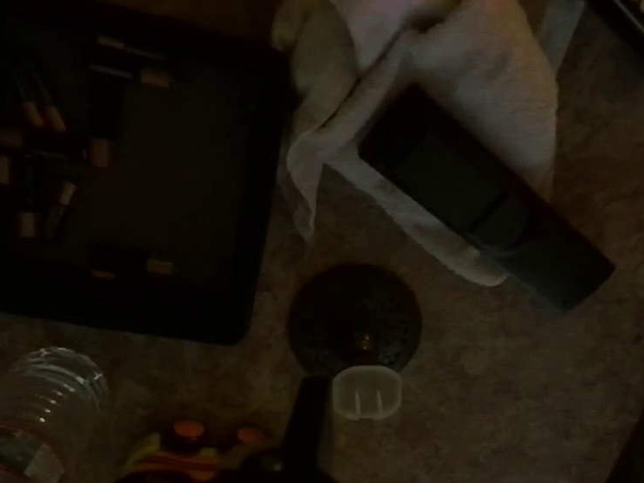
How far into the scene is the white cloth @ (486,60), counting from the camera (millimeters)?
Estimated at 319 millimeters.
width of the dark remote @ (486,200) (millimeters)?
50 millimeters wide.
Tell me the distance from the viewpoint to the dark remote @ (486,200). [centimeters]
The depth is 37.9 centimeters.
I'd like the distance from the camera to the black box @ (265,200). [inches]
Roughly 14.3 inches.
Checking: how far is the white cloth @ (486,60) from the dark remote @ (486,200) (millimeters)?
It comes to 85 millimeters.
